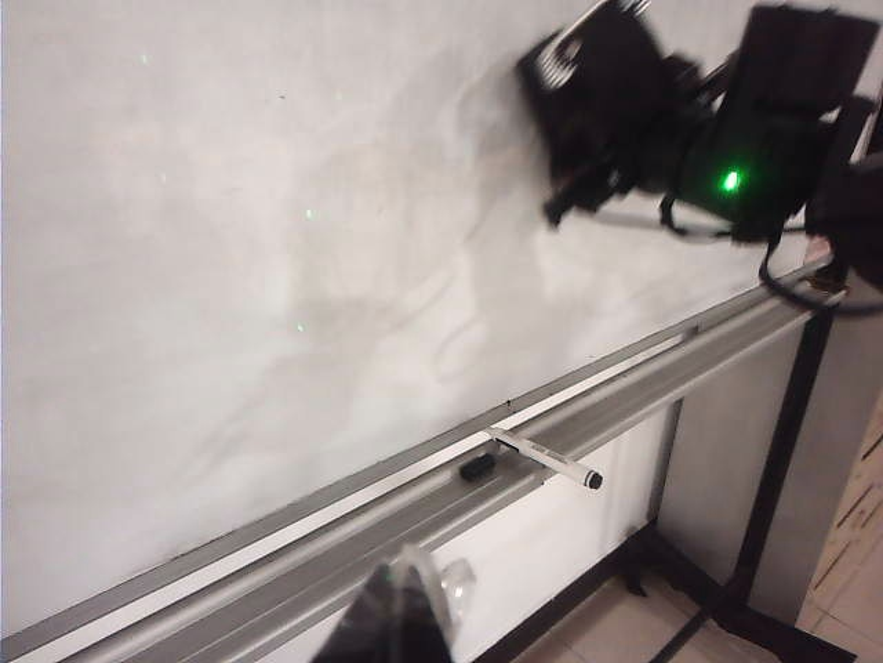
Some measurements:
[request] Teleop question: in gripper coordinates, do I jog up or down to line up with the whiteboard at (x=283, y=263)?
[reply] down
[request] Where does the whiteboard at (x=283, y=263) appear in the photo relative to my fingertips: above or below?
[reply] above
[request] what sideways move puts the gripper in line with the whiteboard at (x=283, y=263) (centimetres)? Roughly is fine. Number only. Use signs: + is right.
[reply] -10
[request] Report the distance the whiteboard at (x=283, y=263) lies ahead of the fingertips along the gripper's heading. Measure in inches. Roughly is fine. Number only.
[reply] 12
